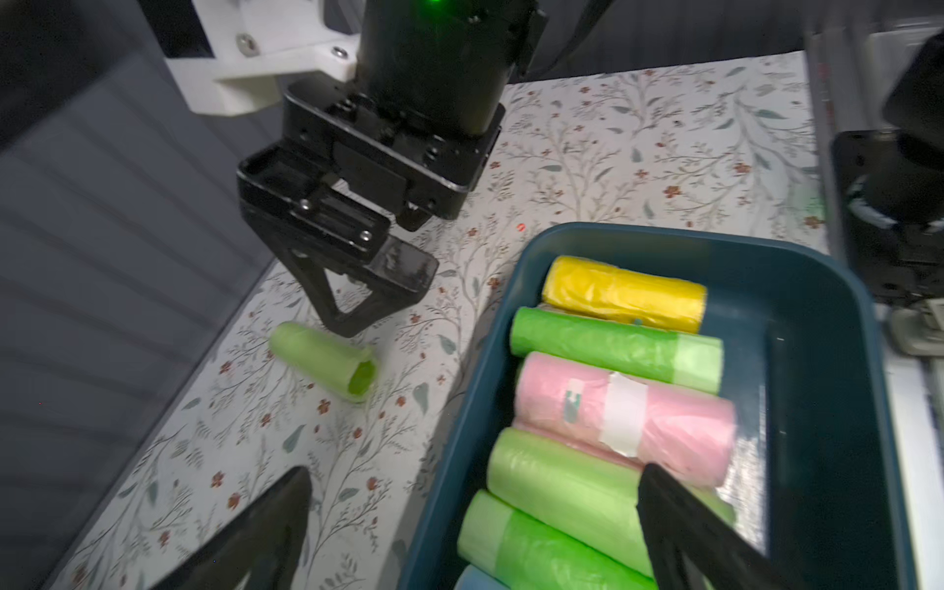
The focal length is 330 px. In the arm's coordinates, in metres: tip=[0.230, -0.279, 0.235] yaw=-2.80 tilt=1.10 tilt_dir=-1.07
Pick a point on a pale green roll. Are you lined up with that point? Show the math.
Pale green roll: pixel (578, 492)
Going straight down, the gripper lands at: (540, 512)
Offset right in the picture ≈ 0.025 m
Offset up in the picture ≈ 0.009 m
Picture right, in the arm's axes = (cos(yaw), sin(yaw)) = (cos(-2.80), sin(-2.80)) = (-0.942, -0.335)
Picture up, in the arm's axes = (-sin(yaw), cos(yaw)) = (0.335, -0.942)
Move = offset right * picture right + offset up * picture up = 0.025 * (-0.942, -0.335) + 0.009 * (0.335, -0.942) = (-0.021, -0.017) m
New position = tip + move = (0.230, -0.279) + (-0.021, -0.017) = (0.209, -0.296) m
Distance to move = sqrt((-0.021)^2 + (-0.017)^2) = 0.027 m
Lined up (within 0.02 m)? 0.027 >= 0.02, so no
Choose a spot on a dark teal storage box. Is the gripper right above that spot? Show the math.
Dark teal storage box: pixel (791, 314)
Going straight down, the gripper lands at: (540, 512)
Offset right in the picture ≈ 0.214 m
Offset up in the picture ≈ 0.129 m
Picture right, in the arm's axes = (cos(yaw), sin(yaw)) = (cos(-2.80), sin(-2.80)) = (-0.942, -0.335)
Picture up, in the arm's axes = (-sin(yaw), cos(yaw)) = (0.335, -0.942)
Move = offset right * picture right + offset up * picture up = 0.214 * (-0.942, -0.335) + 0.129 * (0.335, -0.942) = (-0.158, -0.193) m
New position = tip + move = (0.230, -0.279) + (-0.158, -0.193) = (0.072, -0.472) m
Distance to move = sqrt((-0.158)^2 + (-0.193)^2) = 0.249 m
Lined up (within 0.02 m)? 0.249 >= 0.02, so no
